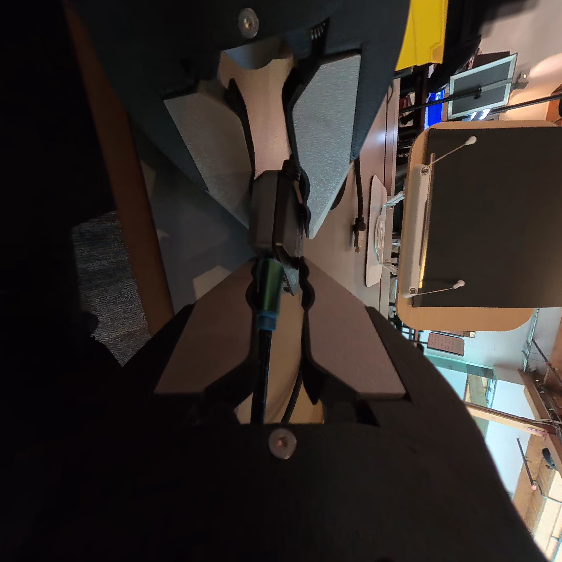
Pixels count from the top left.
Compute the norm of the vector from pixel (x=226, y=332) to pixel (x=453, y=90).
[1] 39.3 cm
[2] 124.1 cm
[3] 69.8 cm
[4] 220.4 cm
[4] 220.4 cm
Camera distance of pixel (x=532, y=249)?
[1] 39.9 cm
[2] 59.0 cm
[1] 39.9 cm
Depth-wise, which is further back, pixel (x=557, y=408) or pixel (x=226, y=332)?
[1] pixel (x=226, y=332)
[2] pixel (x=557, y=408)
[2] pixel (x=557, y=408)
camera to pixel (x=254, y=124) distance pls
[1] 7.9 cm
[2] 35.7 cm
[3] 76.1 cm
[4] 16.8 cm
[4] 16.8 cm
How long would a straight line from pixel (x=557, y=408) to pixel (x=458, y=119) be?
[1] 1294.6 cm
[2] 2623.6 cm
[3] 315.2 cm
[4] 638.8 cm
[4] 638.8 cm
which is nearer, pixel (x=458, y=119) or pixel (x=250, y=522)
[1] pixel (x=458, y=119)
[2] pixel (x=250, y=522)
[2] pixel (x=250, y=522)
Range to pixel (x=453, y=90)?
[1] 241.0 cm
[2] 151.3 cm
[2] 151.3 cm
